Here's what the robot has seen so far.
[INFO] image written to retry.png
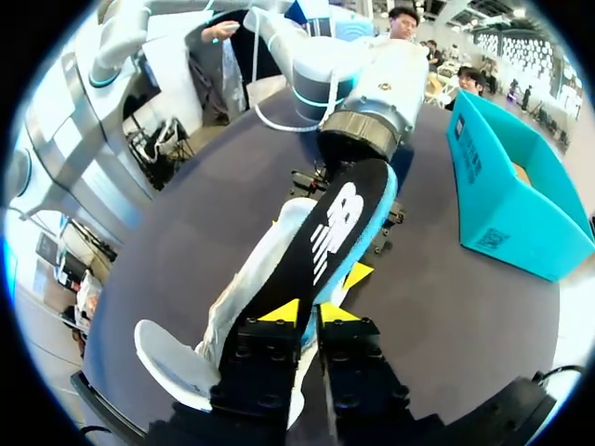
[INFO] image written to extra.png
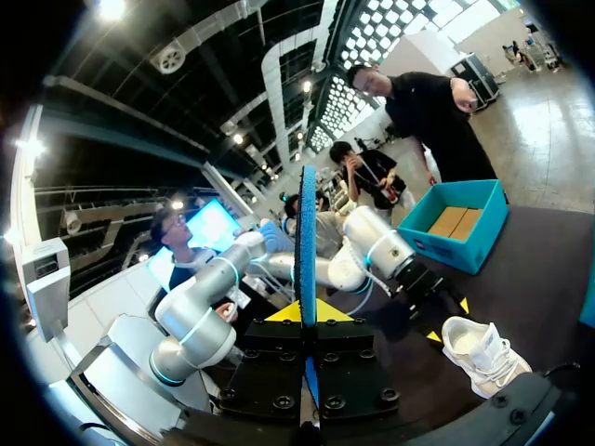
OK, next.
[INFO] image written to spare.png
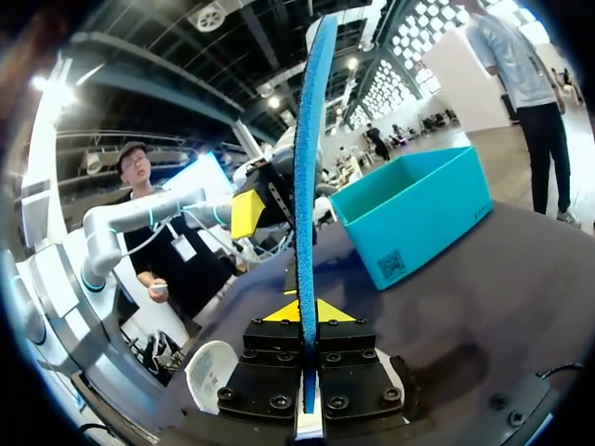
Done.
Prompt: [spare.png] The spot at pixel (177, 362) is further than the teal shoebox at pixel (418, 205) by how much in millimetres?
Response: 1258

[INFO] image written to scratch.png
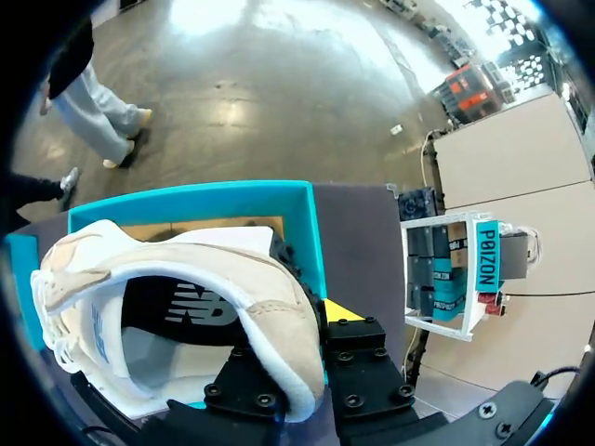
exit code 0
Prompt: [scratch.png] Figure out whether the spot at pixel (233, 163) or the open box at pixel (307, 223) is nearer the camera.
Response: open box at pixel (307, 223)

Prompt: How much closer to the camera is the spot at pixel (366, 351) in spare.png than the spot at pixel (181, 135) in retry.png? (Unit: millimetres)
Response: 1498

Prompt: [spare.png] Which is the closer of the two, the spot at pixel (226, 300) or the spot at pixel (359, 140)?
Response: spot at pixel (226, 300)

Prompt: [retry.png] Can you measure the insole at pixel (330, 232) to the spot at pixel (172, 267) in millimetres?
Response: 293

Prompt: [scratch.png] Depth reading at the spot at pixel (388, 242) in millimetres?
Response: 472

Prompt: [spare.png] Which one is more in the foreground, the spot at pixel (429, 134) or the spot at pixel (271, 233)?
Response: spot at pixel (271, 233)

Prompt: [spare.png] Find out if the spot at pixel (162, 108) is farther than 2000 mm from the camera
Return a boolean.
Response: true

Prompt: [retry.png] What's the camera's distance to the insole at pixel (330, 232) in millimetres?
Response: 123

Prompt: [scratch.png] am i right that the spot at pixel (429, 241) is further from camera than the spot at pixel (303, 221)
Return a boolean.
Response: true

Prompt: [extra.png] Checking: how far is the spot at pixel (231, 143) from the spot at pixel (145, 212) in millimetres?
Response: 4031

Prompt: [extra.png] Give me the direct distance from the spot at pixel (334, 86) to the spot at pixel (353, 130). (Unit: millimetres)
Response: 2081

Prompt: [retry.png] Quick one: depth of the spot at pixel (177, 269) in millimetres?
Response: 263

